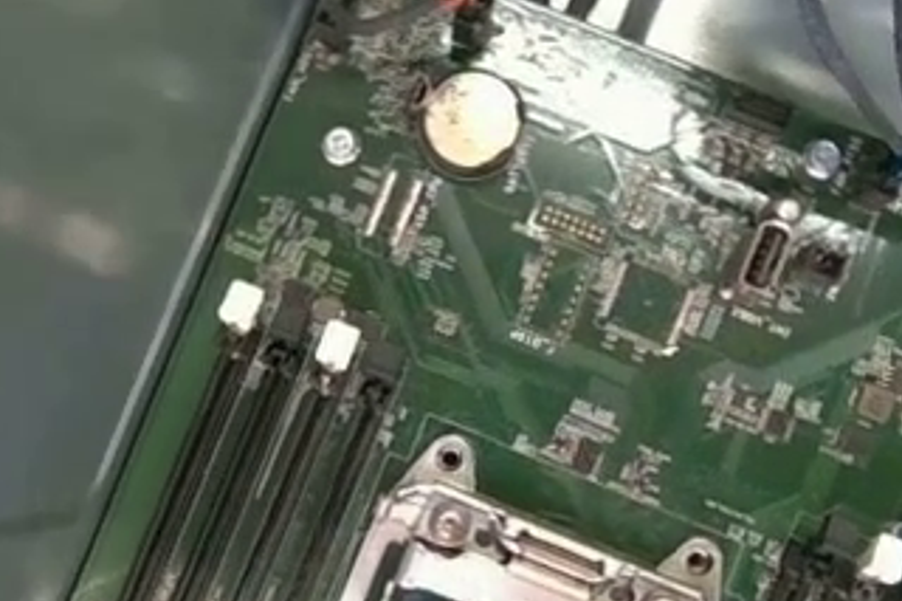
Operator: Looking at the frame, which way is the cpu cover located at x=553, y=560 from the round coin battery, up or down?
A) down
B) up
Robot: A
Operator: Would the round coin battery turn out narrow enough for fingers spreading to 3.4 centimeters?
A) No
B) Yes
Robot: B
